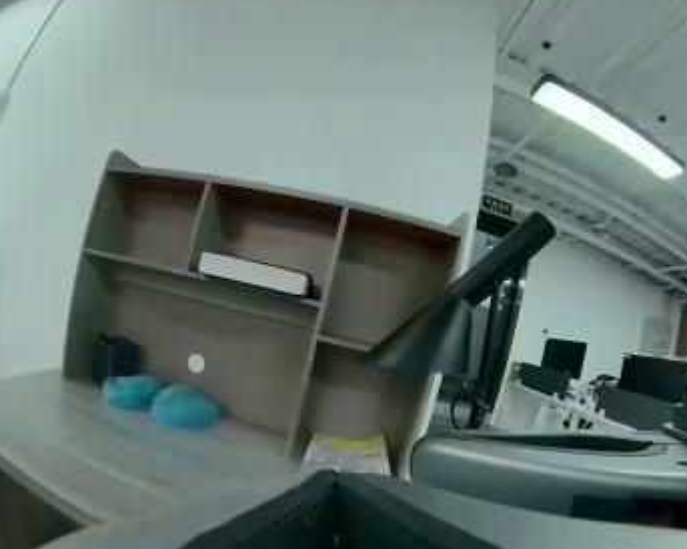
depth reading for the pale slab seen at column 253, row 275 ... 55.9 centimetres
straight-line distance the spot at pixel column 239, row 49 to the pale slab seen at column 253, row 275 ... 79.6 centimetres
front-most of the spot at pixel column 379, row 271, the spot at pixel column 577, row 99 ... the spot at pixel column 379, row 271
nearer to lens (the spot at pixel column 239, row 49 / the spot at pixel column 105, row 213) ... the spot at pixel column 105, row 213
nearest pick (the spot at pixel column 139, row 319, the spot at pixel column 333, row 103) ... the spot at pixel column 139, row 319
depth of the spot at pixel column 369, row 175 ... 79.3 centimetres
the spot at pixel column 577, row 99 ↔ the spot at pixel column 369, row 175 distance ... 144.1 centimetres
